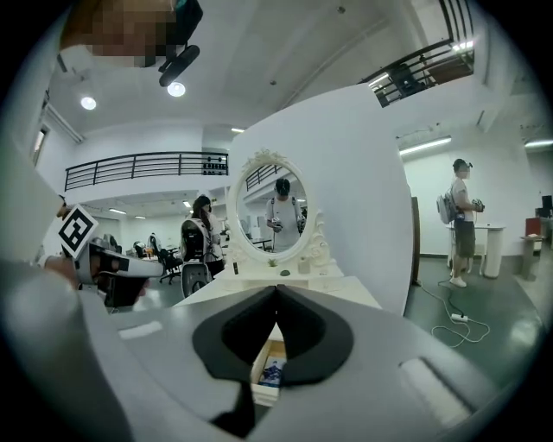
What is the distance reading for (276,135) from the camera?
141.8 cm

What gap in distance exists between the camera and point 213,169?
380.3 centimetres

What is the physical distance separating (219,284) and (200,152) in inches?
171.30

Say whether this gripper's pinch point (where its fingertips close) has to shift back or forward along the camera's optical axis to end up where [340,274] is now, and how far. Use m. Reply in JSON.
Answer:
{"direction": "forward", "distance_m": 0.482}

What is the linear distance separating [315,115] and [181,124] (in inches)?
185.64

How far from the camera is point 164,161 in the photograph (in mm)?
2964

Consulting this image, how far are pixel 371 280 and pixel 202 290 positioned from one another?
105.0 cm

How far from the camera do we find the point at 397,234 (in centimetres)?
57.8

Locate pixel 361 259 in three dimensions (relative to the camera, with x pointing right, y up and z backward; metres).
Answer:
(0.528, -0.233, -0.703)

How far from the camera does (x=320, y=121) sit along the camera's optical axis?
898 millimetres

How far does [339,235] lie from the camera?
2.654 feet

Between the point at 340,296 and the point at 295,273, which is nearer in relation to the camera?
the point at 340,296

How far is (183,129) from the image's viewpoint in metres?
3.223

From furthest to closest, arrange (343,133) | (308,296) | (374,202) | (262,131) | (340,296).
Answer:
(262,131)
(343,133)
(374,202)
(340,296)
(308,296)

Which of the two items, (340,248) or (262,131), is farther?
(262,131)

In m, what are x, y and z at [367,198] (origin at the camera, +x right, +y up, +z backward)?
(0.553, 0.141, -0.686)

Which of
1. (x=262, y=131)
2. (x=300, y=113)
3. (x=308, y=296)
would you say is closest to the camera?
(x=308, y=296)

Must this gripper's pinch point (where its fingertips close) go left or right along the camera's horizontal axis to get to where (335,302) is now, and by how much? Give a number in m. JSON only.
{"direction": "right", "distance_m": 0.046}

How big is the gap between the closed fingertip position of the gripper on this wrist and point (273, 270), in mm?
626

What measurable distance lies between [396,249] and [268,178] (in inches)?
34.70

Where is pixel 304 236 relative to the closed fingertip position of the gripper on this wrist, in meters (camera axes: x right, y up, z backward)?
(0.171, -0.035, -0.622)

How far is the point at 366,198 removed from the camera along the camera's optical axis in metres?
0.689

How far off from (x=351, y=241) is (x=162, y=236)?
18.790 feet

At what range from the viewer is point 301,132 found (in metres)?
1.076

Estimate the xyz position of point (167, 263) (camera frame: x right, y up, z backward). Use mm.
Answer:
(-2506, -977, -2431)

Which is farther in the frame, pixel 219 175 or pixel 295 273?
pixel 219 175

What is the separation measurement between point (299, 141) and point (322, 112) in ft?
1.074
